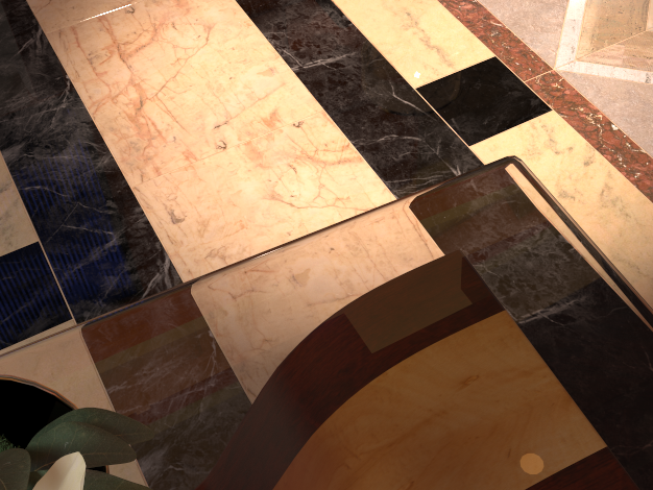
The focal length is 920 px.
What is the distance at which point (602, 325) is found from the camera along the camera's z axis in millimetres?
1230

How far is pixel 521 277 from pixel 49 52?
63.9 inches

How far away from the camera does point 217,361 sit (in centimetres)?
123

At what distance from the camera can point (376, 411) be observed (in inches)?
45.9

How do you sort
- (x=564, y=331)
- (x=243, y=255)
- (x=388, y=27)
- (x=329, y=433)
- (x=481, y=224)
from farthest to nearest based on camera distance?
(x=388, y=27)
(x=243, y=255)
(x=481, y=224)
(x=564, y=331)
(x=329, y=433)

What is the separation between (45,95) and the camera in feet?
7.64

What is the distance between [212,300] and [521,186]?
0.50 meters

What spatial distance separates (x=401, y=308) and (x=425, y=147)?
95cm

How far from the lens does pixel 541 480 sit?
43.2 inches

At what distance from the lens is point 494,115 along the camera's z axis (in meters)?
2.21

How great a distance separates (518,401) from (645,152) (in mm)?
1136

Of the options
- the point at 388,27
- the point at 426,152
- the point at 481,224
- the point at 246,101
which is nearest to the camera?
the point at 481,224

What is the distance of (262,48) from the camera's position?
94.8 inches

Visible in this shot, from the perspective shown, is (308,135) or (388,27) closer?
(308,135)

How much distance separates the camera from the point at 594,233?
77.3 inches

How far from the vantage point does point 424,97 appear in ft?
7.41

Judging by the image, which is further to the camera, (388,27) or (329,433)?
(388,27)

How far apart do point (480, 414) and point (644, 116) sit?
1.28 meters

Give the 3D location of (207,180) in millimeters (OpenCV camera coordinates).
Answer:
(-273, -147, 2114)

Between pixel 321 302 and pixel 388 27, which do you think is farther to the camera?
pixel 388 27

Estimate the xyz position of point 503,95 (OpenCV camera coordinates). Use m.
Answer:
(0.43, -0.37, 2.25)

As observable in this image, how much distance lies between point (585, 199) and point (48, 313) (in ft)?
3.83

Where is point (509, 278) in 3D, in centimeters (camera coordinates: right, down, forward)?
(26, 5, 129)
